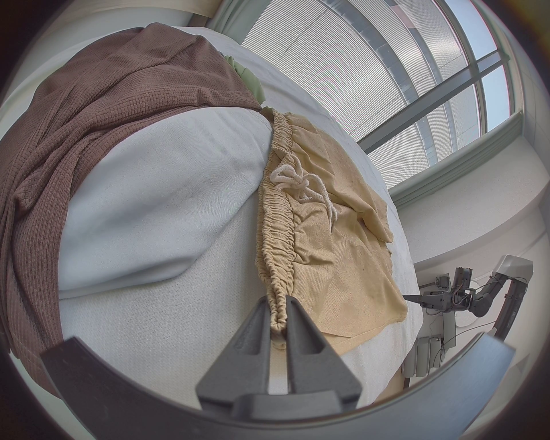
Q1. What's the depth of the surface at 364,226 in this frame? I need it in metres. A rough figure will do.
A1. Estimated at 0.30 m.

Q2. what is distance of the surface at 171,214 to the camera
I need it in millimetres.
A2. Somewhere near 85 mm.

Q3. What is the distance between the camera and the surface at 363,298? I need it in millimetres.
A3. 206 mm, roughly.

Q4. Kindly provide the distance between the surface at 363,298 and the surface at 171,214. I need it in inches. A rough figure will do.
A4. Straight line: 11 in.

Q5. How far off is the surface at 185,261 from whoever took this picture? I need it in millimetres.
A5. The depth is 91 mm.

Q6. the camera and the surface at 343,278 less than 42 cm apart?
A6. Yes.

